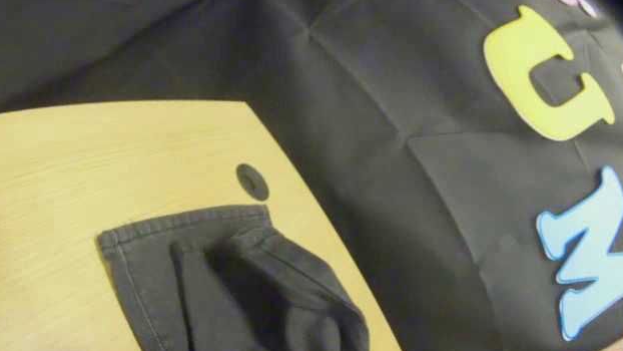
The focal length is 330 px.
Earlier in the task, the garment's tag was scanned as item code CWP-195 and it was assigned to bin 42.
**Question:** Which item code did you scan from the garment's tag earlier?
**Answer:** CWP-195

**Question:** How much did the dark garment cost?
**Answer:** I can't tell its price from a photo.

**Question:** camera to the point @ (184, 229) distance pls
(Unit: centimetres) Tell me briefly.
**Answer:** Depth: 28.5cm.

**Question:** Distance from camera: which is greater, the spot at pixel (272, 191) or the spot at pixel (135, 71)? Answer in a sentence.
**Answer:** The spot at pixel (135, 71) is further.

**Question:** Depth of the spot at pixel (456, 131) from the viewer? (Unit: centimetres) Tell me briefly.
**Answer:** Around 72.3cm.

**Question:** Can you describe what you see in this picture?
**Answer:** A dark piece of stitched clothing lies partly folded on a light wooden tabletop, with a black sheet behind it carrying colourful letter cutouts.

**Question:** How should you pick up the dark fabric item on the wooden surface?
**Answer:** Pinch a raised fold and lift gently.

